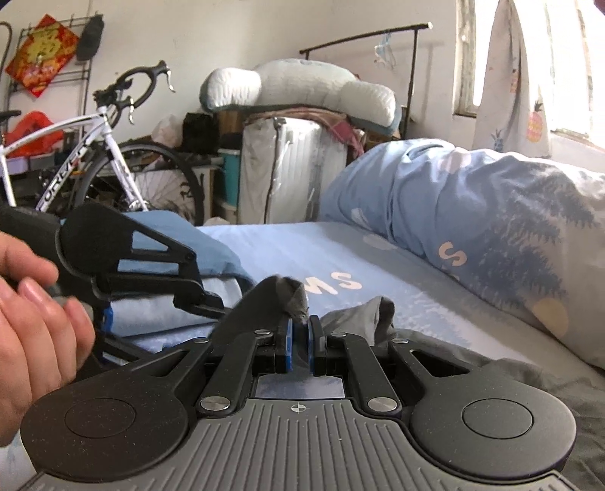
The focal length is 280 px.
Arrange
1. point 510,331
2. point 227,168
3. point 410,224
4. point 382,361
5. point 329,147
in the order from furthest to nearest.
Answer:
point 227,168 > point 329,147 > point 410,224 > point 510,331 > point 382,361

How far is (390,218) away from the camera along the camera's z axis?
24.64 inches

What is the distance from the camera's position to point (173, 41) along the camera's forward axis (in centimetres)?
123.1

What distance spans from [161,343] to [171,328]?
0.066 ft

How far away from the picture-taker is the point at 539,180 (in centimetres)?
38.2

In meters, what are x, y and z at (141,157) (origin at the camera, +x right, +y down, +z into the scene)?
(-0.701, -0.420, 1.081)

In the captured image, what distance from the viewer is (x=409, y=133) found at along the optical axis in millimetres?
1296

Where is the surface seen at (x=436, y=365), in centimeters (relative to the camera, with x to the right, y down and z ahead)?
(4.0, 3.3, 7.2)

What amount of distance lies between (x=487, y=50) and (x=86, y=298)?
1.532 meters

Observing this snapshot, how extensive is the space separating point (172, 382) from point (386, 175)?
0.664 metres

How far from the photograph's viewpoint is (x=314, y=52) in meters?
1.599

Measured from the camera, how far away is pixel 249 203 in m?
1.143

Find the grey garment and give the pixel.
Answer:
(378, 314)

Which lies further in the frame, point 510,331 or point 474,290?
point 474,290

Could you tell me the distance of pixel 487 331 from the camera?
13.65 inches

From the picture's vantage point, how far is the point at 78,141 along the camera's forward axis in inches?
40.41

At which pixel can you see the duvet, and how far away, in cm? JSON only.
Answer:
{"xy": [473, 212], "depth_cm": 45.4}

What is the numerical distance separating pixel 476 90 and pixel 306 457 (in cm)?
144.4

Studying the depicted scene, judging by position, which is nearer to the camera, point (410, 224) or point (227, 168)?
point (410, 224)
